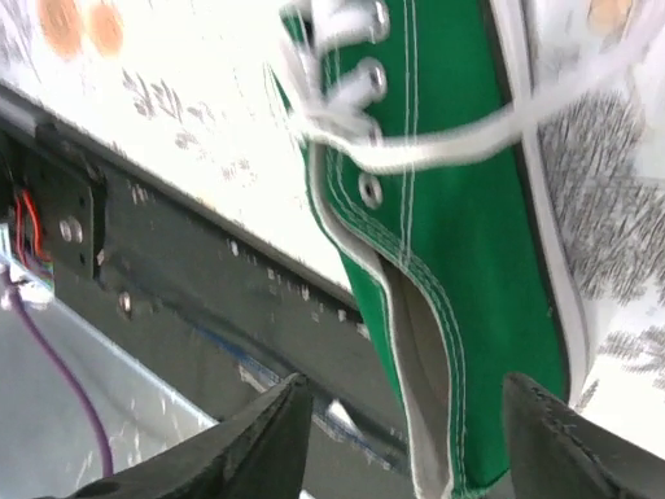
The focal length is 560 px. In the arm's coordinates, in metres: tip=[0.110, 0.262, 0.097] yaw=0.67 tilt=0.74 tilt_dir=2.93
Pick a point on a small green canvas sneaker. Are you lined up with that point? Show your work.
Small green canvas sneaker: pixel (397, 70)
Where the gripper would land, going straight down: (460, 344)
Error right in the picture ≈ -0.027 m
Error up in the picture ≈ 0.082 m
Picture right, in the arm's axes = (cos(yaw), sin(yaw)) = (cos(0.67), sin(0.67)) = (0.784, 0.621)
Picture up, in the arm's axes = (-sin(yaw), cos(yaw)) = (-0.621, 0.784)
Move = error right × picture right + error up × picture up = -0.027 × (0.784, 0.621) + 0.082 × (-0.621, 0.784) = (-0.072, 0.048) m
Target = tip + move = (0.110, 0.262) + (-0.072, 0.048) = (0.038, 0.310) m
Distance to move = √((-0.072)² + 0.048²) = 0.087 m
Lined up (within 0.02 m)? 0.087 ≥ 0.02, so no
